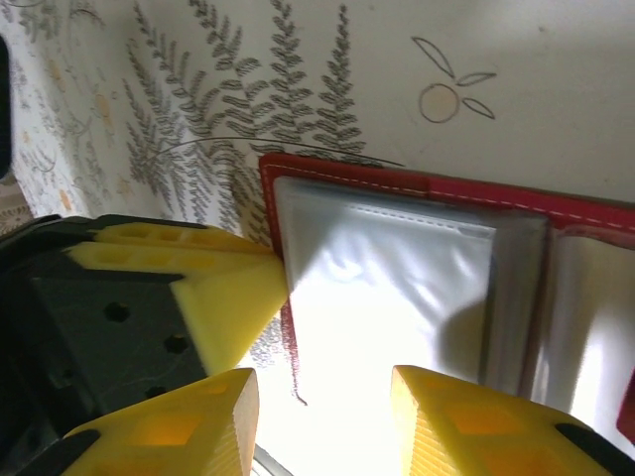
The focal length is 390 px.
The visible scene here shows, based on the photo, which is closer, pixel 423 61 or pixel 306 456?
pixel 423 61

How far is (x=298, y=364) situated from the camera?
0.150 metres

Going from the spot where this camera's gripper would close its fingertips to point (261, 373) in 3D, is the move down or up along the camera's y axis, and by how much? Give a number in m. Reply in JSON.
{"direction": "down", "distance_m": 0.032}

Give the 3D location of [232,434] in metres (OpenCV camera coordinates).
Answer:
(-0.016, 0.035, 0.069)

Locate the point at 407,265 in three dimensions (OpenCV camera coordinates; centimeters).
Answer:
(2.0, 0.6, 8.8)

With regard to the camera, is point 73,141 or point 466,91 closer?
point 466,91

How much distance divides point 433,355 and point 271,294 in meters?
0.054

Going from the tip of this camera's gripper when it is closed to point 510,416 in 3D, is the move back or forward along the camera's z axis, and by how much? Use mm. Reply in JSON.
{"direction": "back", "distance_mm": 27}

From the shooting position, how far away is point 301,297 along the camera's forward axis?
0.121m

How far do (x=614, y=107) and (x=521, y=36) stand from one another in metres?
0.019

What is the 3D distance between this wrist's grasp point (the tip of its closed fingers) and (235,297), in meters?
0.038

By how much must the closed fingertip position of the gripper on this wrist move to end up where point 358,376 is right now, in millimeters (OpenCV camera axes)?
(10, 7, 25)

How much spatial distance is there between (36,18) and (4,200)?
389 millimetres

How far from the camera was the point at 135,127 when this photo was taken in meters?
0.179

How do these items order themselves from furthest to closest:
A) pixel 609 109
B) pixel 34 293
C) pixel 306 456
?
pixel 306 456
pixel 34 293
pixel 609 109

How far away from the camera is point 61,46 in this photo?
0.656ft

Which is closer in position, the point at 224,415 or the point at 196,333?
the point at 224,415

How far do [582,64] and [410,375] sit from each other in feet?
0.213

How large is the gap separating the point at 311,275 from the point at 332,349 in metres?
0.026

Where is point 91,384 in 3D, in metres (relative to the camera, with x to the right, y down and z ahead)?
(-0.064, 0.041, 0.107)

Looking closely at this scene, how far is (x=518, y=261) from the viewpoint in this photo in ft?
0.241

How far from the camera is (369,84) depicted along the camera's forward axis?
0.088 m

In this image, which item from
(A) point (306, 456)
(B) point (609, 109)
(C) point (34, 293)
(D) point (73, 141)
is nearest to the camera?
(B) point (609, 109)

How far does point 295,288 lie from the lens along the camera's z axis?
12.2 cm

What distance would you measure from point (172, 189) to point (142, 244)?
5.8cm

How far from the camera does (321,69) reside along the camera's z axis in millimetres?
95

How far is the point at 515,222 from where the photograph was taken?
0.072 meters
